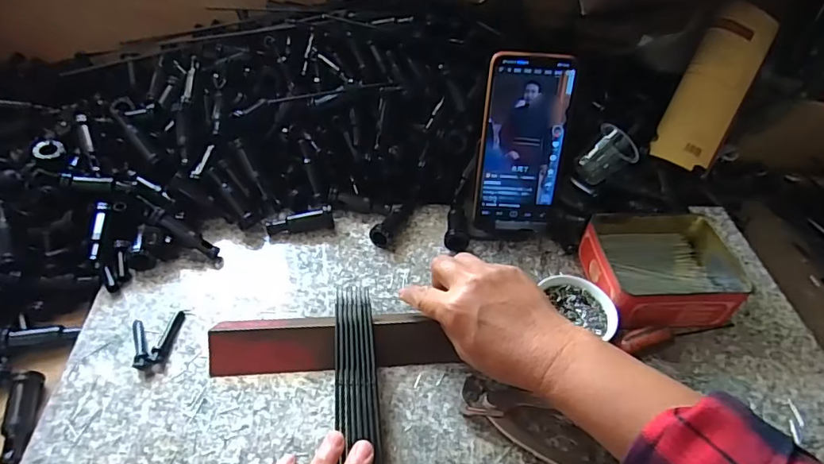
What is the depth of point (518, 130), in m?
0.459
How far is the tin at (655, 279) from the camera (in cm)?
46.4
